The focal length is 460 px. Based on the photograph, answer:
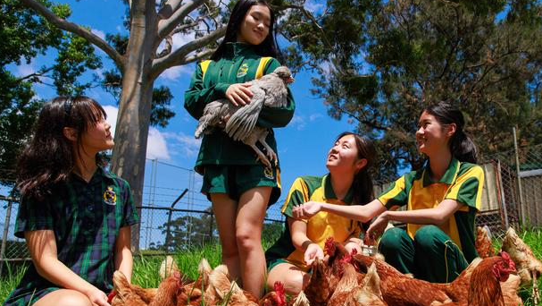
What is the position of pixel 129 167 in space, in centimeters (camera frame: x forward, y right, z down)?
(767, -237, 25)

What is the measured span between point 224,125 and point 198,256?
8.72 feet

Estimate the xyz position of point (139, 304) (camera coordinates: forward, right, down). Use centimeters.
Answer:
(254, -73, 84)

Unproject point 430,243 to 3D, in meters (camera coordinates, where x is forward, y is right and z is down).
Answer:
(2.74, 0.96, 0.55)

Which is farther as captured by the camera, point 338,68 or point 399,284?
point 338,68

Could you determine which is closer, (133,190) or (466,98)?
(133,190)

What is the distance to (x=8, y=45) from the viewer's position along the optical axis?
1317cm

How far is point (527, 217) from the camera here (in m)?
7.90

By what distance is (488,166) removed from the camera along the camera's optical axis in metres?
8.59

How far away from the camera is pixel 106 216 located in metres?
2.63

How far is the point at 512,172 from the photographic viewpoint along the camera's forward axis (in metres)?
8.63

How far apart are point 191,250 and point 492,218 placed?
18.3ft

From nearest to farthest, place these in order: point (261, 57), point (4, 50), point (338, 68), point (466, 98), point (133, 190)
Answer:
point (261, 57)
point (133, 190)
point (338, 68)
point (4, 50)
point (466, 98)

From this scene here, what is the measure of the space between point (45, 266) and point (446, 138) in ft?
8.59

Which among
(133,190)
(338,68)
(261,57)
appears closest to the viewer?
(261,57)

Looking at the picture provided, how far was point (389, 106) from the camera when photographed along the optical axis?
17.1m

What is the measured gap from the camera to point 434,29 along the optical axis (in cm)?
1722

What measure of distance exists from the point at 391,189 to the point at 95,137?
2095 millimetres

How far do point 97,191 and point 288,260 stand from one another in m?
1.33

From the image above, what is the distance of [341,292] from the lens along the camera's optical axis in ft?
8.39

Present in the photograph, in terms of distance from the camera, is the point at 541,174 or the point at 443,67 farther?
the point at 443,67

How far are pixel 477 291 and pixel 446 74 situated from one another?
16.2 metres

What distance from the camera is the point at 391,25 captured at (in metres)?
15.8
